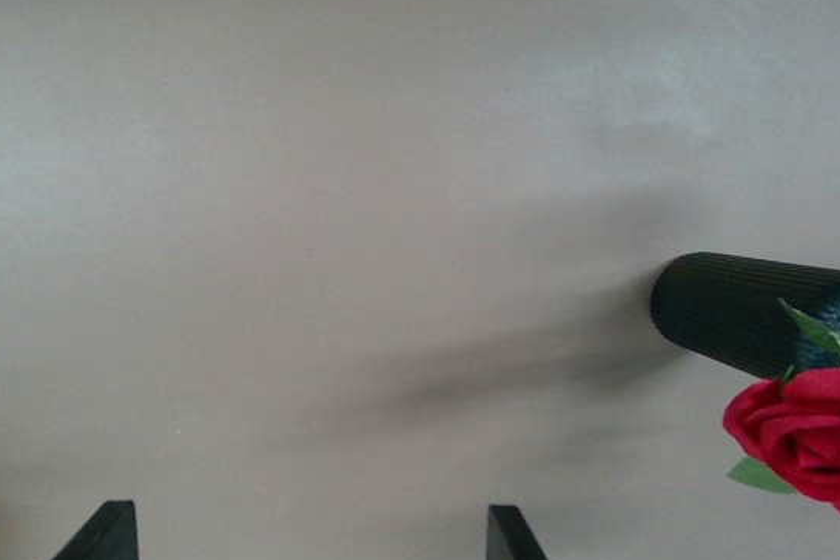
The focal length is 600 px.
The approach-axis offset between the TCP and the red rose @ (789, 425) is 3.3 inches.
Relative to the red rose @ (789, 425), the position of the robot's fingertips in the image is lower.
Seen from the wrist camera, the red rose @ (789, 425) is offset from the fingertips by 7.7 inches right.
